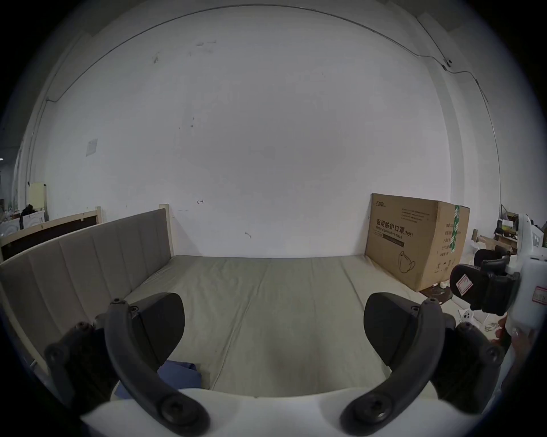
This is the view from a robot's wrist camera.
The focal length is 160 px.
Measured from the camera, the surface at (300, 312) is 22.3 inches away.
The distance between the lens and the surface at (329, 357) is 13.7 inches.
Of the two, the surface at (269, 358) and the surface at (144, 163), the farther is the surface at (144, 163).
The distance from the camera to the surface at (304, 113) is 37.5 inches.
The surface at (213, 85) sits 34.0 inches from the camera.
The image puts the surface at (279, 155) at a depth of 39.5 inches.
